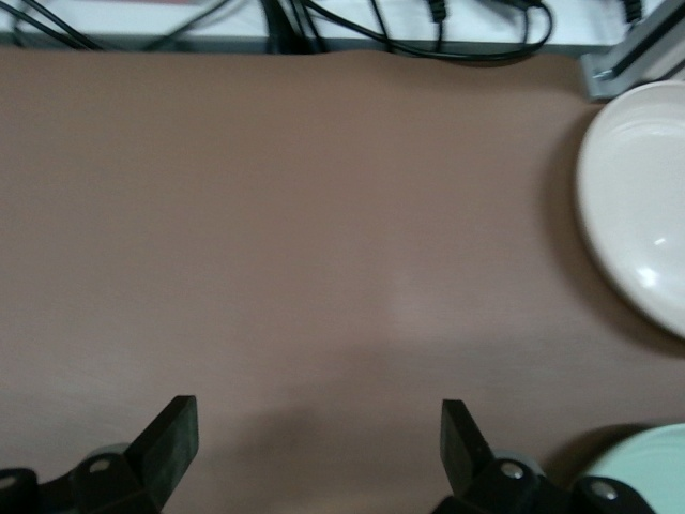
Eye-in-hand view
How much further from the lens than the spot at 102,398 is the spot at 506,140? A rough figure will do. 8 centimetres.
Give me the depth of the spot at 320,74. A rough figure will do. 30 centimetres.
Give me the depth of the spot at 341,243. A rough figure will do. 27 centimetres.
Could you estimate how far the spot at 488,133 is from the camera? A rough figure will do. 31 centimetres.
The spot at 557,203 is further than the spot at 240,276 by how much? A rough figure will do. 5 centimetres.
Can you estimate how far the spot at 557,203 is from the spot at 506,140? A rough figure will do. 6 centimetres.
